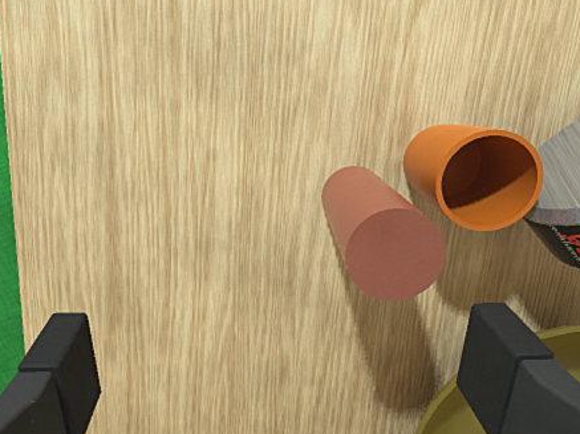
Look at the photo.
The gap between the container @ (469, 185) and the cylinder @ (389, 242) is 1.0cm.
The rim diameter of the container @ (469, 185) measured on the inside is 3.7cm.
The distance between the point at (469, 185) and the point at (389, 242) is 9.9cm.
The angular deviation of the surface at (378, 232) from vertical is 90 deg.
